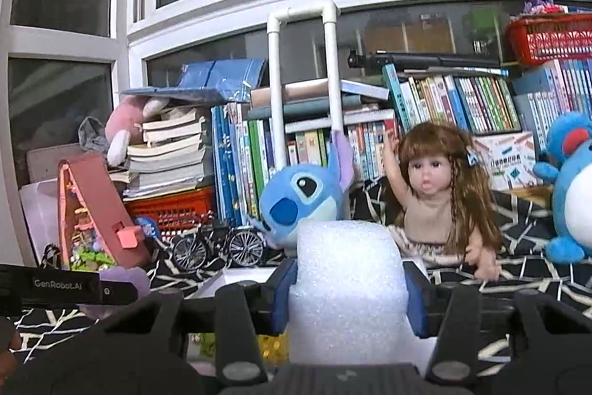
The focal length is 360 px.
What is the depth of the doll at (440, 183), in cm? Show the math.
Actual size ≈ 21.3 cm
Opposite edges: (435, 124), (448, 266)
Size in the image = √((448 - 435)² + (266 - 124)²) = 143 px
Depth = focal length · actual size / size in the image = 360 · 21.3 / 143 = 53.6 cm
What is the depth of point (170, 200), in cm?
65.6
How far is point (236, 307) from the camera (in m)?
0.09
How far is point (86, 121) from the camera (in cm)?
73.9
